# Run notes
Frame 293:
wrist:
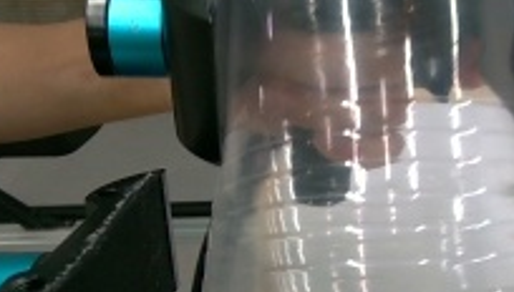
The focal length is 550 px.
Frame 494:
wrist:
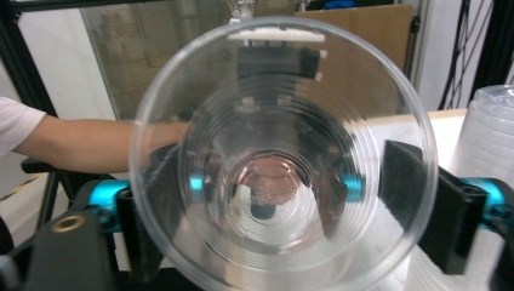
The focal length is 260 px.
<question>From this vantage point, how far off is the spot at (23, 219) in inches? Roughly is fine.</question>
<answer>48 in</answer>
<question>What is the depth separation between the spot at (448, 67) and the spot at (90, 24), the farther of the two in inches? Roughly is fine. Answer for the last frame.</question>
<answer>16 in</answer>
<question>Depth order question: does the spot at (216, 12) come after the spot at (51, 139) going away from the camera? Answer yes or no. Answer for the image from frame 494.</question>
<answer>yes</answer>
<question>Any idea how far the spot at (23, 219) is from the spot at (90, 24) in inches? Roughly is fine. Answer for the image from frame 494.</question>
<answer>64 in</answer>
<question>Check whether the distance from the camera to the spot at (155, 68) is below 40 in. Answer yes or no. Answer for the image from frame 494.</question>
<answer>no</answer>
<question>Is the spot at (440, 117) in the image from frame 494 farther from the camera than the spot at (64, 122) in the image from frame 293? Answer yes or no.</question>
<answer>yes</answer>
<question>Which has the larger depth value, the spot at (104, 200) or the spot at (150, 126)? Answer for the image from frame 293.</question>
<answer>the spot at (150, 126)</answer>
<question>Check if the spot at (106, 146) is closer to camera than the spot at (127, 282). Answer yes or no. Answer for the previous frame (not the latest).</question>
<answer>no</answer>
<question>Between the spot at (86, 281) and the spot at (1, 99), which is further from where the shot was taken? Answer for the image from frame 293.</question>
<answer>the spot at (1, 99)</answer>
